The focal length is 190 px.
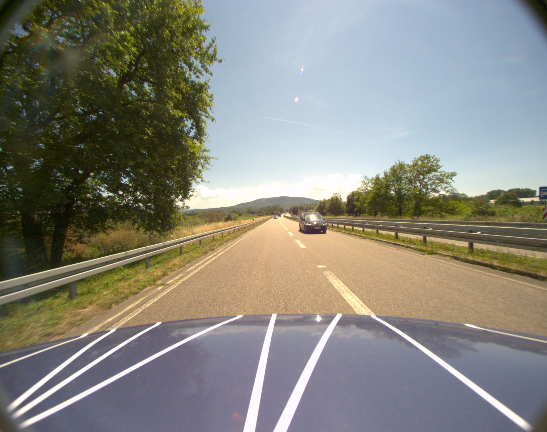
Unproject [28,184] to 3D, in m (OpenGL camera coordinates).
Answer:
(-7.01, 0.97, -5.47)

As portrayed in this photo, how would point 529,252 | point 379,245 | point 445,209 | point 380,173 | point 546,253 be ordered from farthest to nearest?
point 380,173 → point 445,209 → point 379,245 → point 529,252 → point 546,253

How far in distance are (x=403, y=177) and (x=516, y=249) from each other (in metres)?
44.5

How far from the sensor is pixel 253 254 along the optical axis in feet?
27.5

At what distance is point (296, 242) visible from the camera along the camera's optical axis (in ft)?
39.5

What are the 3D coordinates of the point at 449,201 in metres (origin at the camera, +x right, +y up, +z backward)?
(31.73, 3.05, -34.78)

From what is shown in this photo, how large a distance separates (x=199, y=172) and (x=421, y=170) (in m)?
38.3

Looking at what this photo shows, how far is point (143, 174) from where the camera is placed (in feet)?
22.8

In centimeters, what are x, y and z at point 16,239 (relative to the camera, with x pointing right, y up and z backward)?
(-1473, -120, -1098)

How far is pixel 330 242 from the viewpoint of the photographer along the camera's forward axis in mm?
11481

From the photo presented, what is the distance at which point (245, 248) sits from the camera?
10.0 meters

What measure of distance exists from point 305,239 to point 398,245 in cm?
535

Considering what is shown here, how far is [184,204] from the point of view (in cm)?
1230

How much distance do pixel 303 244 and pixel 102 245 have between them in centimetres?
2928

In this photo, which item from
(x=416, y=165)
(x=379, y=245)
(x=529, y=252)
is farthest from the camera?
(x=416, y=165)

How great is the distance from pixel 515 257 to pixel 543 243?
1.01 meters

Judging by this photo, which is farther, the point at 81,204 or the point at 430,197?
the point at 430,197

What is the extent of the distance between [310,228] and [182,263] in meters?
13.4

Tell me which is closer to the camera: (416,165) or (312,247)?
(312,247)

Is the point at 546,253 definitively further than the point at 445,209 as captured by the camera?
No

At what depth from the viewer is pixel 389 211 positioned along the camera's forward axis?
52.1 meters

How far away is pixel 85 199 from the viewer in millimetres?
9706

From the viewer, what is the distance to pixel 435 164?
125 feet
